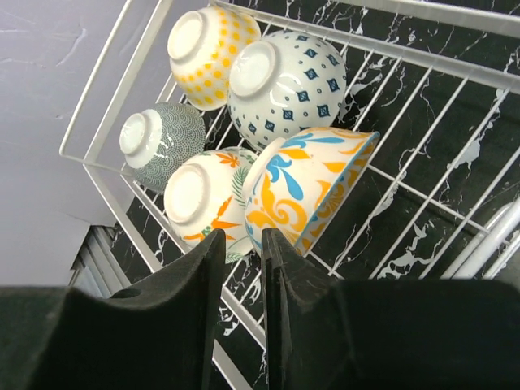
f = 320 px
(1) Gripper fingertips — closer to the blue-diamond bowl at (x=284, y=77) or the yellow-dotted bowl at (x=211, y=45)?
Solution: The blue-diamond bowl
(2) Gripper fingertips — closer to the grey bowl at (x=162, y=142) or the orange-green flower bowl at (x=203, y=203)?
Solution: The orange-green flower bowl
(3) Fingertips: closer than 1 inch to the blue-and-yellow bowl at (x=305, y=187)?
Solution: No
